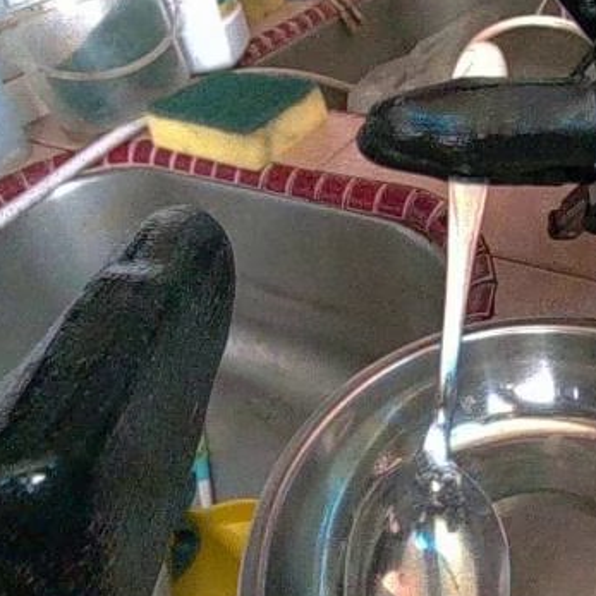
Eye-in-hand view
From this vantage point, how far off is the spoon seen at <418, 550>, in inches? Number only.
7.6
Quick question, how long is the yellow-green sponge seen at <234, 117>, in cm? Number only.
10.4
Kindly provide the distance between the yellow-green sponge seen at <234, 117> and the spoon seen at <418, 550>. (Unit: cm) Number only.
27.8
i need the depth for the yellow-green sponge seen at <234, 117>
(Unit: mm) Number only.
409
